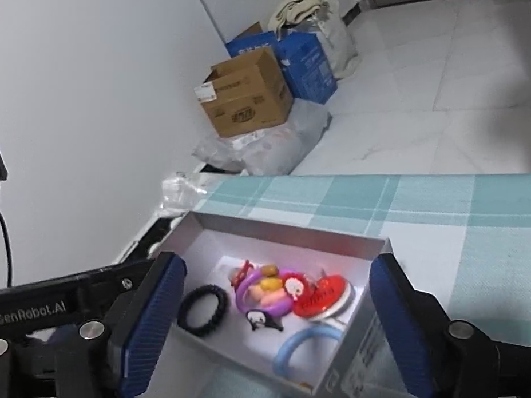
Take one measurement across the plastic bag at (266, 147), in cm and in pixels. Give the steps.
True span ~ 42.1 cm
Opposite edges: (219, 168), (329, 120)
Span in pixels = sqrt((329 - 219)**2 + (168 - 120)**2) = 120 px
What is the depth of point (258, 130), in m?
1.192
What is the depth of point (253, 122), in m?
1.179
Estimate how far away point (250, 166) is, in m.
1.094
